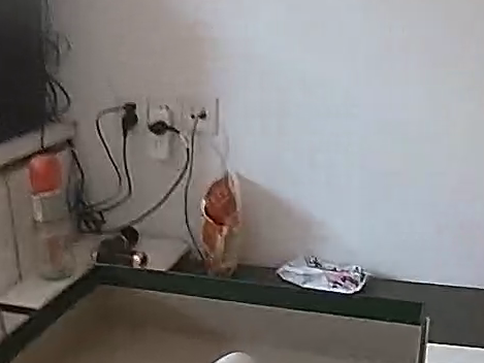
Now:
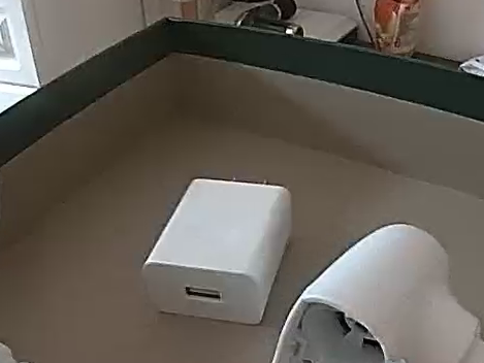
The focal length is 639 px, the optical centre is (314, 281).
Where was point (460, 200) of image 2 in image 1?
[265, 350]
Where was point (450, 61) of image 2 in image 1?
[267, 268]
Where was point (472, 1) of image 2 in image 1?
[281, 216]
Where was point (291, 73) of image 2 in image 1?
[169, 293]
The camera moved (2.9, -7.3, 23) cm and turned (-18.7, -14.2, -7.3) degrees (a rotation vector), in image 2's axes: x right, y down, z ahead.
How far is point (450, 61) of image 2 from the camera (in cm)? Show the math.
Same point in image 1: (267, 268)
Lens distortion: too large to triangulate
Estimated depth ≈ 114.0 cm
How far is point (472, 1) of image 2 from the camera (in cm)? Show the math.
Same point in image 1: (281, 216)
Lens distortion: too large to triangulate
Estimated depth ≈ 105.8 cm
